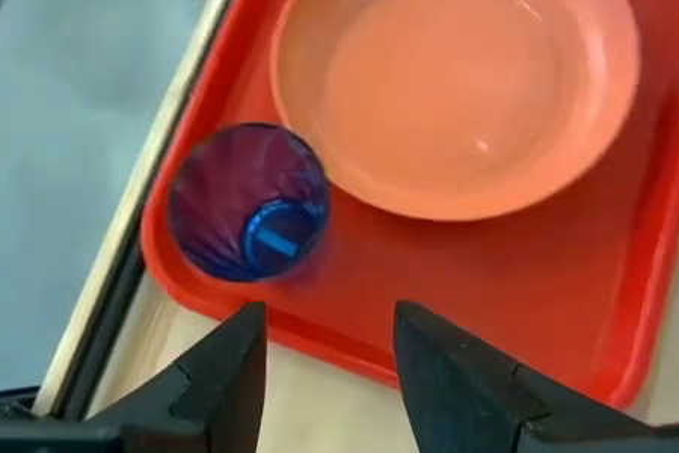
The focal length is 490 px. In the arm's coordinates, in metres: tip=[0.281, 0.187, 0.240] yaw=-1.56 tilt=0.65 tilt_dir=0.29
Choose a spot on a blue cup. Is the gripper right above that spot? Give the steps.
Blue cup: pixel (249, 187)
Spot straight below the gripper: (381, 361)
Error right in the image ~ -0.084 m
Error up in the image ~ 0.117 m
Image right, in the arm's axes = (cos(yaw), sin(yaw)) = (cos(-1.56), sin(-1.56)) = (0.011, -1.000)
Image up, in the arm's axes = (-sin(yaw), cos(yaw)) = (1.000, 0.011)
Move = error right * image right + error up * image up = -0.084 * (0.011, -1.000) + 0.117 * (1.000, 0.011) = (0.116, 0.085) m
New position = tip + move = (0.281, 0.187) + (0.116, 0.085) = (0.397, 0.272) m
Length of the move = sqrt(0.116**2 + 0.085**2) = 0.144 m
Lined up (within 0.02 m)? 0.144 >= 0.02, so no
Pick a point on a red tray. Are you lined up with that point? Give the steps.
Red tray: pixel (548, 275)
Spot straight below the gripper: (381, 361)
Error right in the image ~ 0.117 m
Error up in the image ~ 0.057 m
Image right, in the arm's axes = (cos(yaw), sin(yaw)) = (cos(-1.56), sin(-1.56)) = (0.011, -1.000)
Image up, in the arm's axes = (-sin(yaw), cos(yaw)) = (1.000, 0.011)
Move = error right * image right + error up * image up = 0.117 * (0.011, -1.000) + 0.057 * (1.000, 0.011) = (0.058, -0.116) m
New position = tip + move = (0.281, 0.187) + (0.058, -0.116) = (0.339, 0.071) m
Length of the move = sqrt(0.058**2 + (-0.116)**2) = 0.130 m
Lined up (within 0.02 m)? 0.130 >= 0.02, so no
